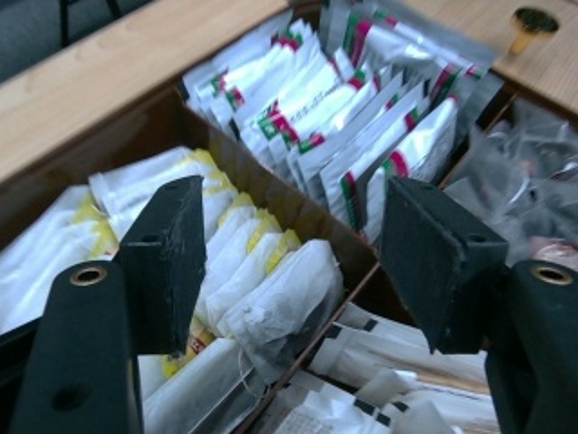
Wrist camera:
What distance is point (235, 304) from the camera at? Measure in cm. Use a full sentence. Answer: From the viewpoint of this photo, point (235, 304) is 16.1 cm away.
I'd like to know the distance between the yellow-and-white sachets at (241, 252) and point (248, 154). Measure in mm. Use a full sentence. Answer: The yellow-and-white sachets at (241, 252) and point (248, 154) sit about 45 mm from each other.
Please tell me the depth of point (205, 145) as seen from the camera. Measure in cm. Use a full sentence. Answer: The depth of point (205, 145) is 20.0 cm.
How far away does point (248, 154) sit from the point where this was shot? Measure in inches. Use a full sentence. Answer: The camera is separated from point (248, 154) by 7.1 in.
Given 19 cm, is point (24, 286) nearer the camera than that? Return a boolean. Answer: true
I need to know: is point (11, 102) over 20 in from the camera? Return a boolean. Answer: false
